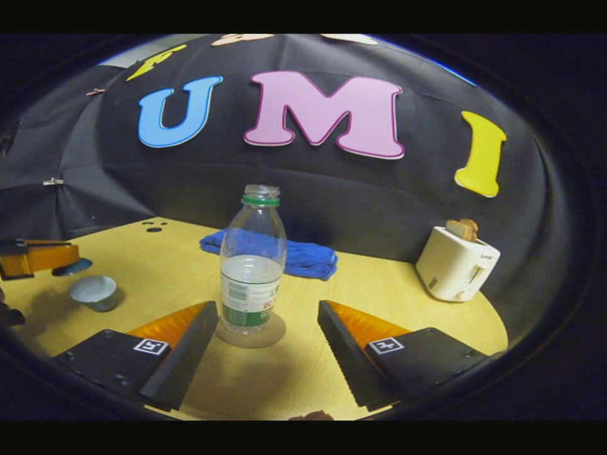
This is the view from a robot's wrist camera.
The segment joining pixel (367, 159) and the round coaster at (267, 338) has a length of 41.0 centimeters.
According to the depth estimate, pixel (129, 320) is 16.1 centimeters from the camera.
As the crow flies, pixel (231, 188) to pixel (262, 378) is 45.8 centimeters.
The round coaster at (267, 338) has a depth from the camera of 20.7 centimeters.
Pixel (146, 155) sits 43.5 centimeters from the camera.
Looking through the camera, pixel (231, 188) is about 47.2 centimeters away.
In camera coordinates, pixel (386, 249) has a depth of 48.7 centimeters.
